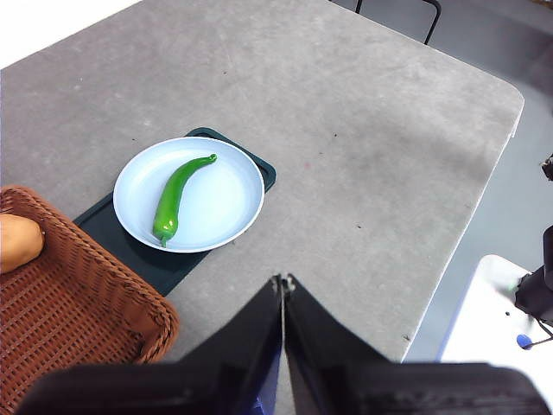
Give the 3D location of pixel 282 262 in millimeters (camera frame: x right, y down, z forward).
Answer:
(-1, 72, 522)

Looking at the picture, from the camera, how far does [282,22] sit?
0.860 metres

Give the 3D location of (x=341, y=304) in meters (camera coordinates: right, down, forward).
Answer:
(0.074, 0.122, 0.496)

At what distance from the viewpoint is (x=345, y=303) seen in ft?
1.635

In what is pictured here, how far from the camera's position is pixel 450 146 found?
689 mm

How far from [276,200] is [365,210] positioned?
0.133 m

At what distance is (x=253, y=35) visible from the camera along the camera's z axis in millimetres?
816

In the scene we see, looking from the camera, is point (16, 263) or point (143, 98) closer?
point (16, 263)

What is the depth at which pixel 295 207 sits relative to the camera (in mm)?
579

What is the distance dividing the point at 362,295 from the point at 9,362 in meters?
0.402

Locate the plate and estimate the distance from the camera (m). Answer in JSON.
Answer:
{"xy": [229, 212], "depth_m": 0.552}

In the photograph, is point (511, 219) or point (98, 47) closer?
point (98, 47)

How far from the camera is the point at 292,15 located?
2.883ft

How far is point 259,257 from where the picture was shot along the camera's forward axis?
0.523 m

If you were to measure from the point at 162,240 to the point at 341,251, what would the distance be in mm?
239

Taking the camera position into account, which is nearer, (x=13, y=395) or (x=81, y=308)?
(x=13, y=395)

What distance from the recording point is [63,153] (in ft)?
1.930

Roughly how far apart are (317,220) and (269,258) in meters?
0.095
